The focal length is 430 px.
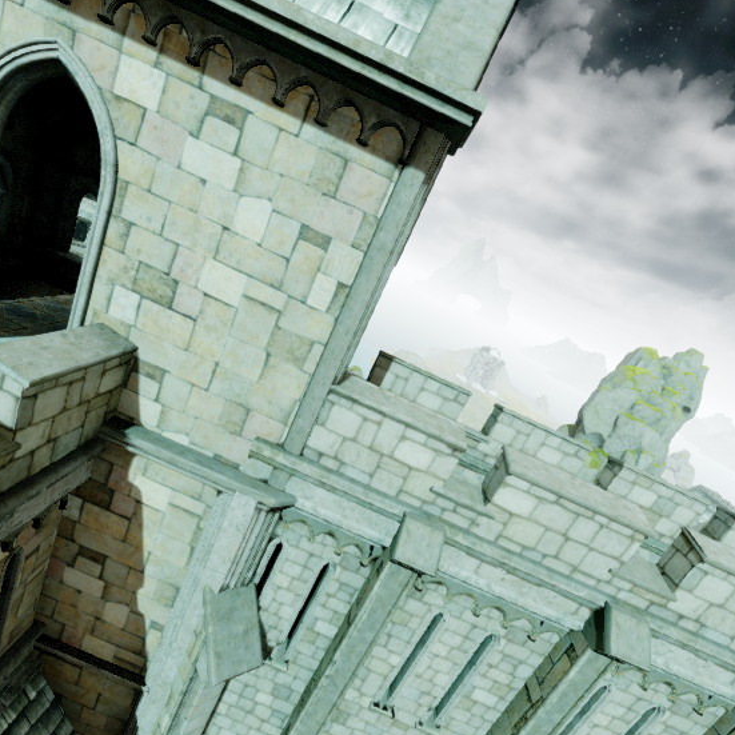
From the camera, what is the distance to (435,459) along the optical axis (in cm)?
633

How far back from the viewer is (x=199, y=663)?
6.63 m

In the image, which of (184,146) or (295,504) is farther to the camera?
(295,504)

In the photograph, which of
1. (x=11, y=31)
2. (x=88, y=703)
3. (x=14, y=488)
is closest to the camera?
(x=14, y=488)

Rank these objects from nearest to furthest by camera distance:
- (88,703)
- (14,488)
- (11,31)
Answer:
(14,488)
(11,31)
(88,703)

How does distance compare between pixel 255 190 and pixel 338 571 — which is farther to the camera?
pixel 338 571

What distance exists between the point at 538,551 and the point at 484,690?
3163 millimetres

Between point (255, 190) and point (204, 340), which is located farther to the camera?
point (204, 340)

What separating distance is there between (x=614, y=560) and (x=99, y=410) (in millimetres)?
7963

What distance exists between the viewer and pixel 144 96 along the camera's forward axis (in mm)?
5419

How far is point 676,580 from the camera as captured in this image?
6622 millimetres

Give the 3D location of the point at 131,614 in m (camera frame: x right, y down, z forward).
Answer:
(-4.27, 4.46, 7.35)

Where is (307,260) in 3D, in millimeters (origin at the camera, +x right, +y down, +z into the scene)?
(-815, -1412, 5769)

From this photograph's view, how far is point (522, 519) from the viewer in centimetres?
644

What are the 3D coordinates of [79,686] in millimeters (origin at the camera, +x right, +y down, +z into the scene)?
(-5622, 6227, 7840)

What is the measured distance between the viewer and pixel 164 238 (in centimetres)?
580

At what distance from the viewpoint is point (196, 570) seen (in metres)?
6.86

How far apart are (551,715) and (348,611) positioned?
12.1 feet

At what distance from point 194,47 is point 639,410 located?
4799 cm

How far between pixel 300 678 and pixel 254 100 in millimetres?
9417

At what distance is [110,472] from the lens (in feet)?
22.0

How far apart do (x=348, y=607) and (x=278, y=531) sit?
1884mm

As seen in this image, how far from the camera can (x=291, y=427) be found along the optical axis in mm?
6279
